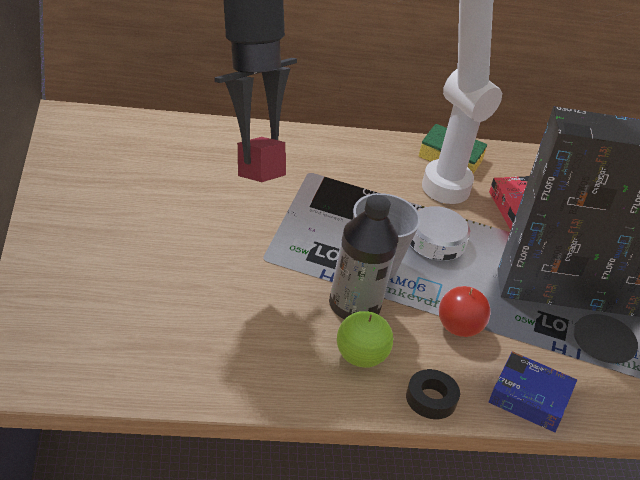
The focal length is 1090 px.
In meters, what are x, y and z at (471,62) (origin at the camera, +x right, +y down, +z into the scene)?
(0.204, -0.238, 1.460)

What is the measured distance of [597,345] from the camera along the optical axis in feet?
4.698

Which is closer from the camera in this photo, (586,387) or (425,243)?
(586,387)

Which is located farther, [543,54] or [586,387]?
[543,54]

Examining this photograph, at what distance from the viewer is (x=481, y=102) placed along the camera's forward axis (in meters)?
1.502

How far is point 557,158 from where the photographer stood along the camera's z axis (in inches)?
52.14

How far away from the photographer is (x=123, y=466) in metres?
1.980

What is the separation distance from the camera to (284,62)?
131.6cm

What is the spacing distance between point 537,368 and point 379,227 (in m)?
0.267

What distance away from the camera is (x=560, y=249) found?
141.9 cm

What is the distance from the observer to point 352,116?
1.939 m

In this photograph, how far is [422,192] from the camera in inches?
64.34

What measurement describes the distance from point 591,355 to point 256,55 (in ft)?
1.921

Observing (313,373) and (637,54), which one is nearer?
(313,373)

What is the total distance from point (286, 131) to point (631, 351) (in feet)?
2.041

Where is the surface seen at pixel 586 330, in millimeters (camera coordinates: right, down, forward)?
(356, 121, 1451)

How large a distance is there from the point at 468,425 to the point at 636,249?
0.332 m

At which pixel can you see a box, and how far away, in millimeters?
[533,391], 1324 millimeters
